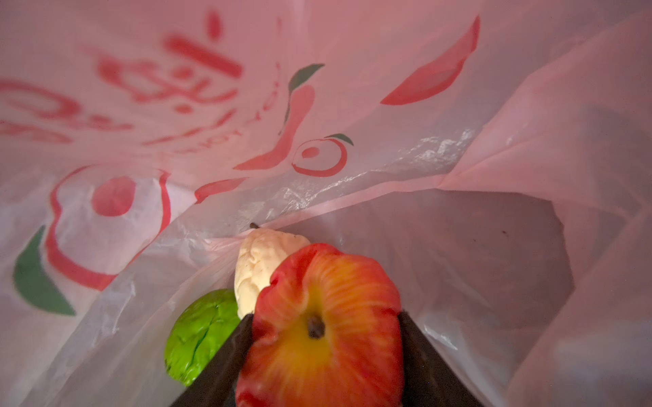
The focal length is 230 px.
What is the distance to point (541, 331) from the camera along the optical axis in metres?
0.119

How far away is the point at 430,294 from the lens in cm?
15.0

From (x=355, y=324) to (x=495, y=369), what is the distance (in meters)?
0.107

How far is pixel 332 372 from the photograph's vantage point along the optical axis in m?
0.067

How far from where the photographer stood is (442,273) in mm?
150

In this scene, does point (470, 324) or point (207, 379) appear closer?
point (207, 379)

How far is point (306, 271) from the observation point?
3.41 inches

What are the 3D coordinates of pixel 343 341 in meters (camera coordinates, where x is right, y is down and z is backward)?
(0.007, 0.042, -0.072)

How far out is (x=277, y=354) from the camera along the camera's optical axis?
0.071 metres

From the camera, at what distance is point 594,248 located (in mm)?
119

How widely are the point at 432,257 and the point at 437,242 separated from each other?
10 millimetres

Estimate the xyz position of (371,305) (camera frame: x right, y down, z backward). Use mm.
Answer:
(17, 34, -77)

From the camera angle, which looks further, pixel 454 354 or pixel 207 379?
pixel 454 354

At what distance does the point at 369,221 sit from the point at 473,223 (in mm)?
72

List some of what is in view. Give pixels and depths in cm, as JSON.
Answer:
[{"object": "round red-and-orange plastic fruit", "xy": [335, 278], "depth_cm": 8.2}, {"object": "pale beige lumpy plastic ball", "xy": [259, 264], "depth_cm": 16.5}, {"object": "bright green wrinkled plastic ball", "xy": [199, 336], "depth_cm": 16.8}]

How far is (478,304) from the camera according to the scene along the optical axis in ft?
0.444

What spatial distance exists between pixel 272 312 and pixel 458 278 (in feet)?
0.403

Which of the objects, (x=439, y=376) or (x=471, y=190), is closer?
(x=439, y=376)
